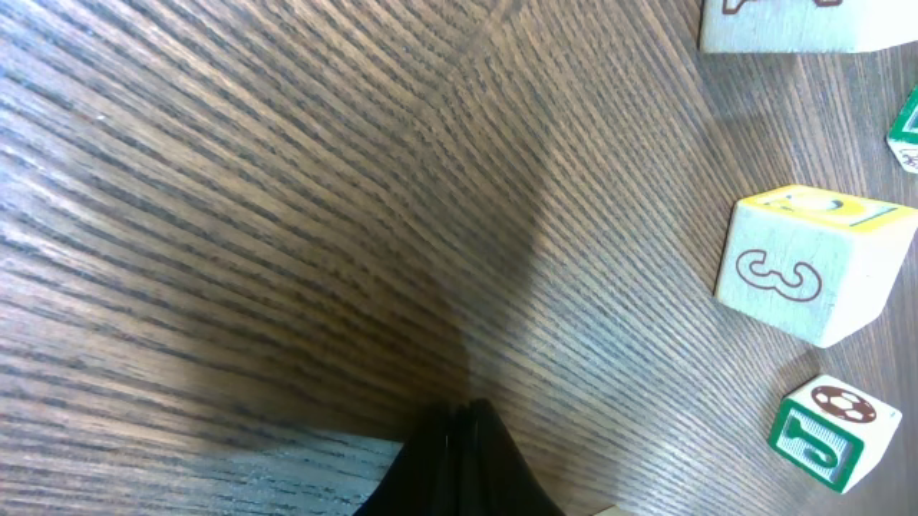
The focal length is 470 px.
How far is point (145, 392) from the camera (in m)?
0.066
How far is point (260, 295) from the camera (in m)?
0.069
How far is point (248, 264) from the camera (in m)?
0.066
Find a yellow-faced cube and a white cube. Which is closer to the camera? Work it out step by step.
Yellow-faced cube: at (818, 241), depth ≈ 10.7 cm
White cube: at (836, 424), depth ≈ 18.1 cm
Depths: 10.7 < 18.1
Closer: yellow-faced cube
